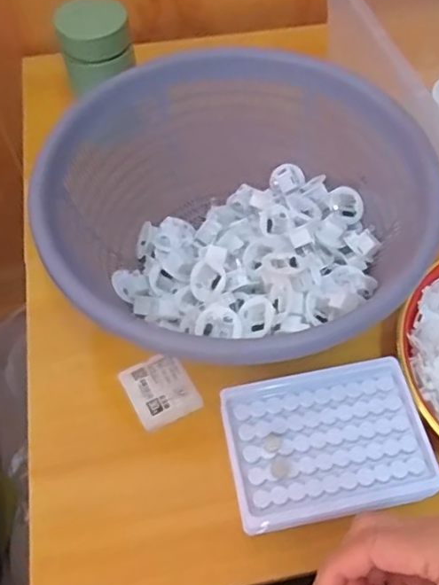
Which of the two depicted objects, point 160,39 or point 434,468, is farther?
point 160,39

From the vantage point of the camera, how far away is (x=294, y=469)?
1.250ft

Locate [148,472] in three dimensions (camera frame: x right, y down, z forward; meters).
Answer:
(-0.053, 0.134, 0.438)

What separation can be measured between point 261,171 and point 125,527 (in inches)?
13.15

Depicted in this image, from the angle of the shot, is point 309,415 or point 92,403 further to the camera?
point 92,403

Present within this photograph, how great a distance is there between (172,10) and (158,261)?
0.374 metres

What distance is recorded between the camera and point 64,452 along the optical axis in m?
0.440

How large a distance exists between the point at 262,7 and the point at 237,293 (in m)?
0.455

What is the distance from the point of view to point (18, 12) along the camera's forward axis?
67.8cm

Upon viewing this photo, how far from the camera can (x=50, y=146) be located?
44.3cm

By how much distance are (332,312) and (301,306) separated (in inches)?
0.97

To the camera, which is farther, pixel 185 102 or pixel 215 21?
pixel 215 21

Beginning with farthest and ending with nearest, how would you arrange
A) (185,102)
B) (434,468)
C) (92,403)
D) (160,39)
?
(160,39) > (185,102) > (92,403) > (434,468)

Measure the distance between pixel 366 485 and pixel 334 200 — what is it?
9.72 inches

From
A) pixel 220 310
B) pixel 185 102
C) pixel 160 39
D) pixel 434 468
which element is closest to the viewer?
pixel 434 468

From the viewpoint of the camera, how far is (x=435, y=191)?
426 millimetres

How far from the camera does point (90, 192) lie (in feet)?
1.654

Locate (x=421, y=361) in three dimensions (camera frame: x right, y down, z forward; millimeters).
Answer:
(152, 52, 441)

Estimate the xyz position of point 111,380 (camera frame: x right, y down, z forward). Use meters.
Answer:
(-0.086, 0.070, 0.476)

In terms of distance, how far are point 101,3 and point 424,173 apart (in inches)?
12.61

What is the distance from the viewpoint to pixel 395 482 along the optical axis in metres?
0.374

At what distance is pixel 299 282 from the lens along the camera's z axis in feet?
1.452

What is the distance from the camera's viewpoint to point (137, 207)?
540mm
